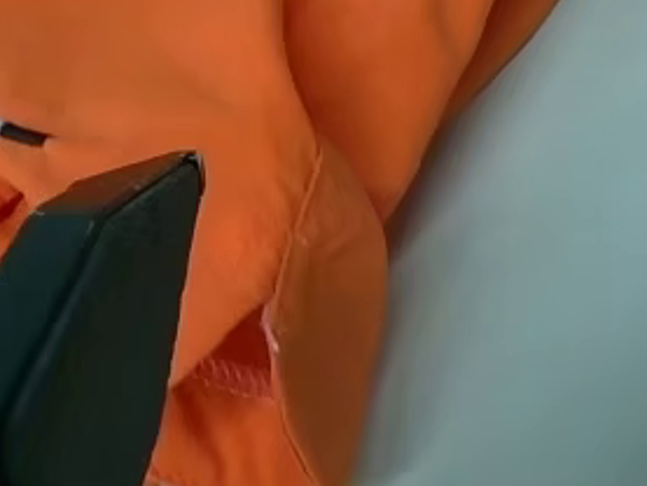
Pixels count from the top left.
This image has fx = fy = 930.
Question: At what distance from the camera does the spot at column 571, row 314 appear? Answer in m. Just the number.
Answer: 0.172

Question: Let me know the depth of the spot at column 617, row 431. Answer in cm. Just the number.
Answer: 16.0

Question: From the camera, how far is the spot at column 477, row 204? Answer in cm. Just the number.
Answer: 18.7

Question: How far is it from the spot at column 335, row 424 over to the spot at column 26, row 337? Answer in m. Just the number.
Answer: 0.107

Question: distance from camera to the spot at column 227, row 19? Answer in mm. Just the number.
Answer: 189

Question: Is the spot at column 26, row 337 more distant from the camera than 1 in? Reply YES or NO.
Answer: YES

